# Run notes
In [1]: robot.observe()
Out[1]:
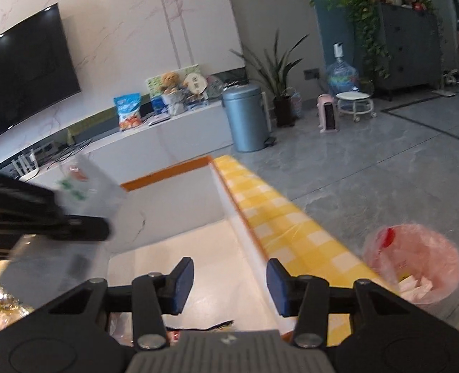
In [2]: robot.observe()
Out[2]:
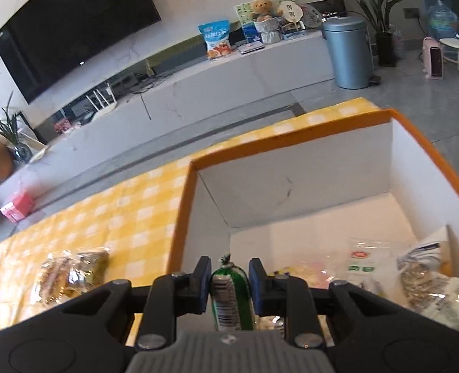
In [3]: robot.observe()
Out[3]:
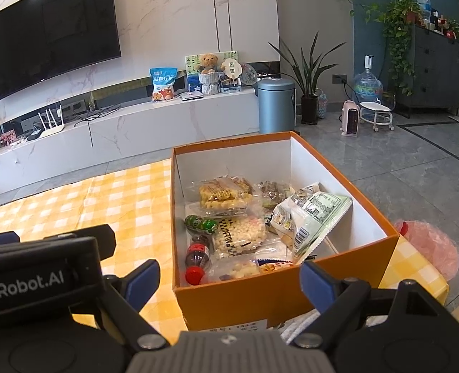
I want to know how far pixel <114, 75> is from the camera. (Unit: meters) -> 1.64 meters.
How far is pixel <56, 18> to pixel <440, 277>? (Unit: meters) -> 2.12 meters.
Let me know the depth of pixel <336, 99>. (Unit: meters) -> 2.19 meters.
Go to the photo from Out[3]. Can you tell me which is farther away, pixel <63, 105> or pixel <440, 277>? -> Pixel <63, 105>.
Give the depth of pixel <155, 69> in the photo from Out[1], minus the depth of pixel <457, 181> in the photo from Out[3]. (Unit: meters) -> 0.51 meters.
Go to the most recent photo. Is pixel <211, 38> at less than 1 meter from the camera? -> No.
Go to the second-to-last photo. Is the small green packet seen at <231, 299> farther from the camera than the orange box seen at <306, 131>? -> No.
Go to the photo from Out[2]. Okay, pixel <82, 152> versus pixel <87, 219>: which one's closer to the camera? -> Pixel <87, 219>.
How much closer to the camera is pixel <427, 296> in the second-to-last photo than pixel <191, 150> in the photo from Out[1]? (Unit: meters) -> 1.61 meters.
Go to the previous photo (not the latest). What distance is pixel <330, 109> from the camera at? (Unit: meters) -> 0.47 meters.
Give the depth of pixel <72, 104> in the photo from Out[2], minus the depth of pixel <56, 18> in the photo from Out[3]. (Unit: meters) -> 0.46 meters.
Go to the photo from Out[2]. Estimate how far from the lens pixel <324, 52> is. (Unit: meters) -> 1.35 meters.
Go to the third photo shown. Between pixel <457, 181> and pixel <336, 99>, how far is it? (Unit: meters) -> 1.32 meters.
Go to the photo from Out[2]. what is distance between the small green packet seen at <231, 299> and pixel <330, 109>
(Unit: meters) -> 0.45 meters.
